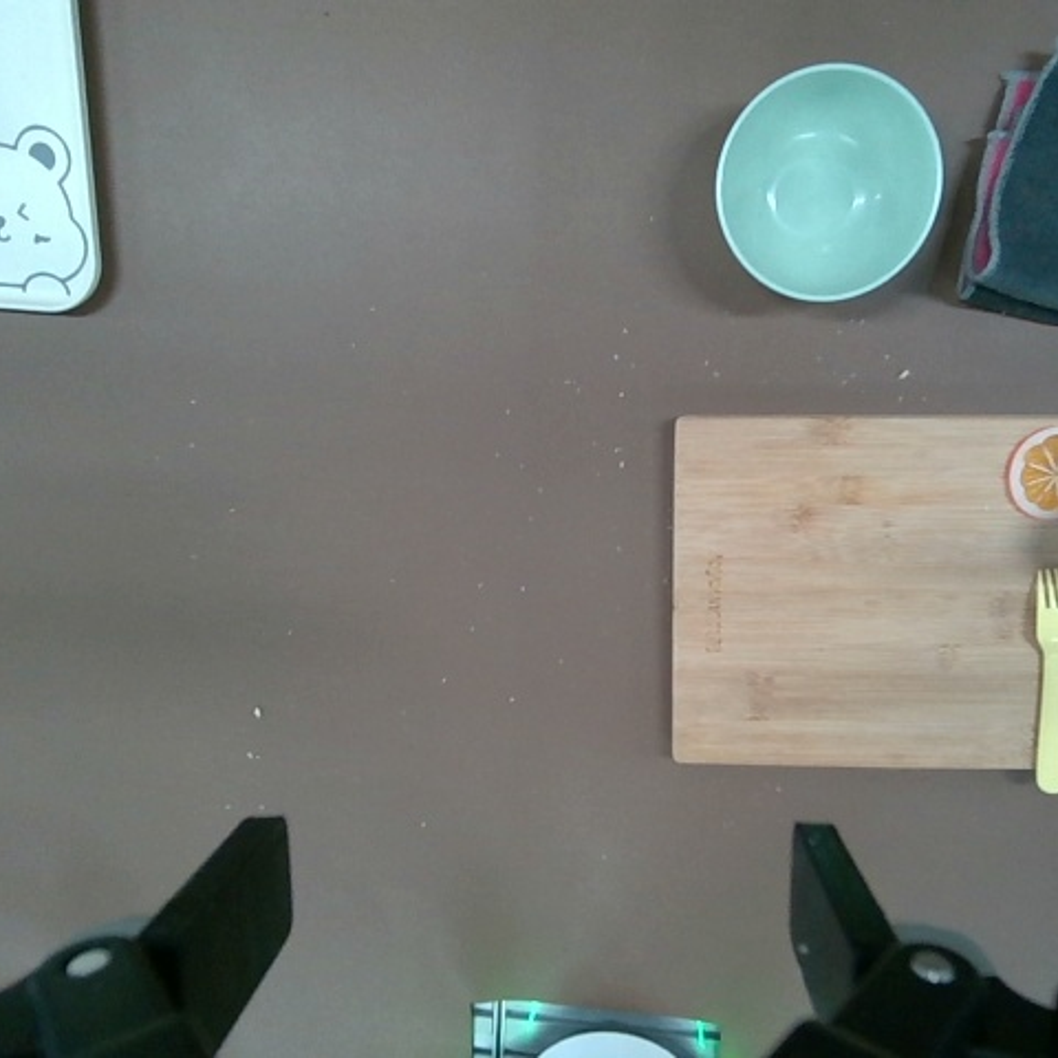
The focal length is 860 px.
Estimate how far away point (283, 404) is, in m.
0.559
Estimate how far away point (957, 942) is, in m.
0.623
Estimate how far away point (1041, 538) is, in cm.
53.0
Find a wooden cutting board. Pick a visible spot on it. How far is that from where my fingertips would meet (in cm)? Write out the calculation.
Where the fingertips would meet: pixel (548, 843), depth ≈ 16.4 cm
Wooden cutting board: pixel (856, 560), depth ≈ 54.3 cm
Ahead = object depth − fingertip depth = 54.3 − 16.4 = 37.9 cm
Right of the fingertips ≈ 17.1 cm
Down from the fingertips ≈ -4.2 cm
Total distance = √(ahead² + right² + down²) = √(37.9² + 17.1² + (-4.2)²) = 41.8 cm
